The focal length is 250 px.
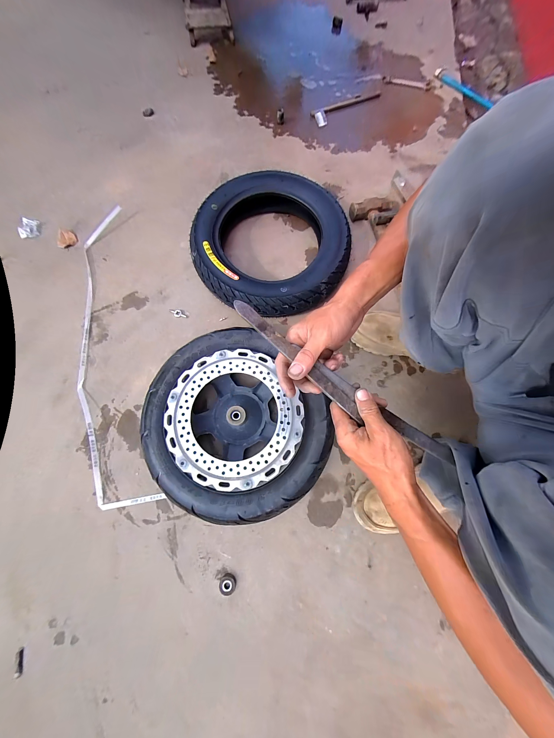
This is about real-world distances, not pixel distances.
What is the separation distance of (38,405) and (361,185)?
3.411 feet

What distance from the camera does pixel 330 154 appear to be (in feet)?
2.453

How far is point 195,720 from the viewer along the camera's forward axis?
17.04 inches

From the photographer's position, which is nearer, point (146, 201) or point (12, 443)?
point (12, 443)

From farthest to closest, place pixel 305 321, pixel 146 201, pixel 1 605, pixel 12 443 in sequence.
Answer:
pixel 146 201 → pixel 12 443 → pixel 1 605 → pixel 305 321

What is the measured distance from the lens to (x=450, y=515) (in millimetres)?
408

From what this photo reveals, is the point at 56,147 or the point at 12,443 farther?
the point at 56,147

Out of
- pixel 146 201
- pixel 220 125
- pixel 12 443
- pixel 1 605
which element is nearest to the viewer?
pixel 1 605

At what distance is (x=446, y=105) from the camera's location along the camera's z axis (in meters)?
0.793

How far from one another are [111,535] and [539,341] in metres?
0.734

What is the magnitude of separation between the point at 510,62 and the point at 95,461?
66.91 inches

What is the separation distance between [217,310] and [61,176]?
70.0 centimetres

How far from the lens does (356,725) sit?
43.3 centimetres

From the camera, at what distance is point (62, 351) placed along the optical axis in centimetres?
60.8

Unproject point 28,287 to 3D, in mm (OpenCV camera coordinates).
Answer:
(-673, -222, 665)

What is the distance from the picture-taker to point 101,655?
44.8 centimetres

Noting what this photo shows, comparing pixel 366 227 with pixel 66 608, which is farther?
pixel 366 227

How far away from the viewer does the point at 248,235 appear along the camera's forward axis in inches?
26.88

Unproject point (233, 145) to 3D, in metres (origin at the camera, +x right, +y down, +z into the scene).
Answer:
(-0.136, -0.693, 0.758)

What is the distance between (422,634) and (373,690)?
0.130 m

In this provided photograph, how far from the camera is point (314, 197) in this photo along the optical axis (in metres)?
0.623

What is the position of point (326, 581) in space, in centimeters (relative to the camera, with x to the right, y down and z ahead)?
(9.9, 42.2, 48.6)

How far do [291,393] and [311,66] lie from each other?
46.62 inches
